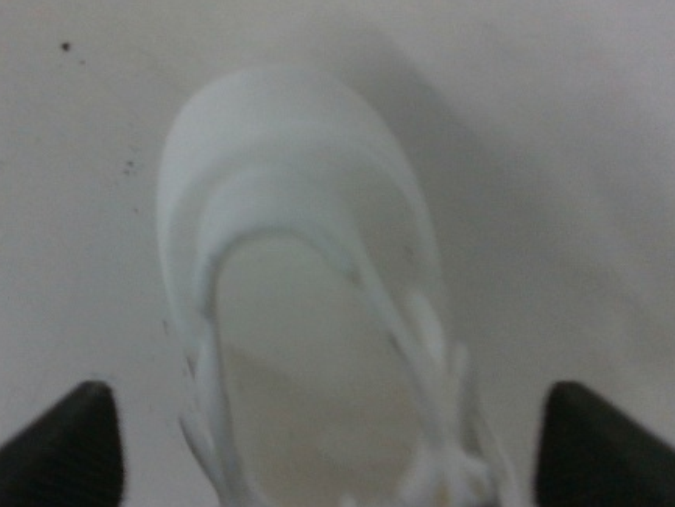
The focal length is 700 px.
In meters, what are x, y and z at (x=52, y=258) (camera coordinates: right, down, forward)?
(-0.061, 0.001, 0.148)

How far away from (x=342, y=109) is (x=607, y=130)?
0.174 ft

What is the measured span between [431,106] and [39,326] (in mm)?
97

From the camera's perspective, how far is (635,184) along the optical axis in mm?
148

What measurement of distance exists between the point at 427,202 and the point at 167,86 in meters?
0.058

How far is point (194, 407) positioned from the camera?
0.162m

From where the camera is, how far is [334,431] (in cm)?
15.9

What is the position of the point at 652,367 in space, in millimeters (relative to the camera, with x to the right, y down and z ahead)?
(68, 25, 160)

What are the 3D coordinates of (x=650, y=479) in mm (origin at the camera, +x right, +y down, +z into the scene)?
(38, 27, 88)

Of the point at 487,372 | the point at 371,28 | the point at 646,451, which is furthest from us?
the point at 487,372

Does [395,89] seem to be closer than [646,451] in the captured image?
No

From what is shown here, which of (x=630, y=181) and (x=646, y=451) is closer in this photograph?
(x=646, y=451)

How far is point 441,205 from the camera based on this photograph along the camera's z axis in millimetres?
147

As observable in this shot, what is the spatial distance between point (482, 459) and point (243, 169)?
0.087 metres

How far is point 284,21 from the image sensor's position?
5.38 inches

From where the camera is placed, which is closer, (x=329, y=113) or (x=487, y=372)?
(x=329, y=113)

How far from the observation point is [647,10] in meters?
0.139

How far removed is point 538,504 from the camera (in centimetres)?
12.1

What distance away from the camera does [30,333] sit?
15.4 cm

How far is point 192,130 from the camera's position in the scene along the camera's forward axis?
0.139 metres

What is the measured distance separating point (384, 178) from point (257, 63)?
0.034m

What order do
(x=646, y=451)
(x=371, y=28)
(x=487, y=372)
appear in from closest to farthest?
1. (x=646, y=451)
2. (x=371, y=28)
3. (x=487, y=372)

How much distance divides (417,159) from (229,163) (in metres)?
0.038
